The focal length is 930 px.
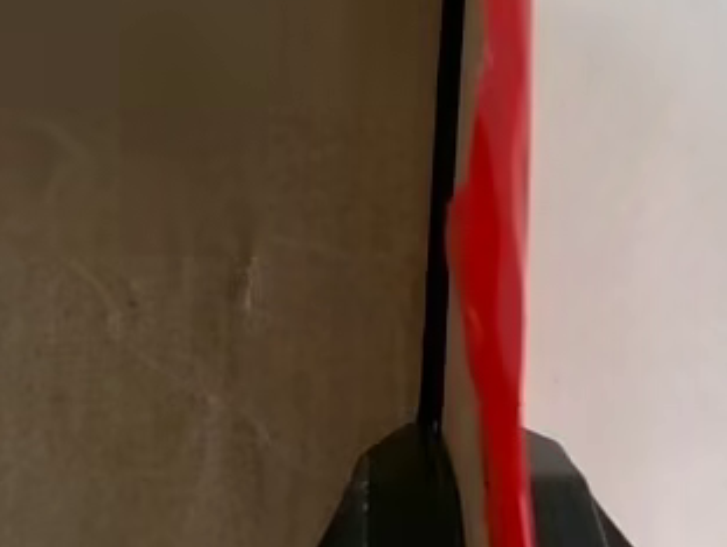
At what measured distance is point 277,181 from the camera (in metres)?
0.104

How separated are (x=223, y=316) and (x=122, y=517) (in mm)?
25

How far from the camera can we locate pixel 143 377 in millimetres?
103

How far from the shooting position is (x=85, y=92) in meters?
0.107

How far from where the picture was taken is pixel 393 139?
10.2 centimetres

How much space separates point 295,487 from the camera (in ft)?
0.330

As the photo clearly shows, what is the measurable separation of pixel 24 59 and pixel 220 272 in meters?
0.033

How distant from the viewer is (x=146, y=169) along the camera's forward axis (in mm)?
105

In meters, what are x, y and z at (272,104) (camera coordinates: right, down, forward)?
(-0.010, -0.019, 0.105)

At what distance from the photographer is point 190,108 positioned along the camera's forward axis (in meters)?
0.106

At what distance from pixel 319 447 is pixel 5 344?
0.120 ft

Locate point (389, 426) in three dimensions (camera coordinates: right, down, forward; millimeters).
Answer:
(3, 17, 99)

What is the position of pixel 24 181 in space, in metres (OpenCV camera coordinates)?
(-0.038, -0.010, 0.105)

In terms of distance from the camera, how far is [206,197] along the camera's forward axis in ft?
0.343

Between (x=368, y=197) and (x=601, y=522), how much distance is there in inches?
1.80

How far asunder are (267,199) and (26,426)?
0.037 metres

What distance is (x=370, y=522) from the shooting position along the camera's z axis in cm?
7.1

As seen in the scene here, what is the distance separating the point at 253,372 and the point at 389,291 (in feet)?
0.058
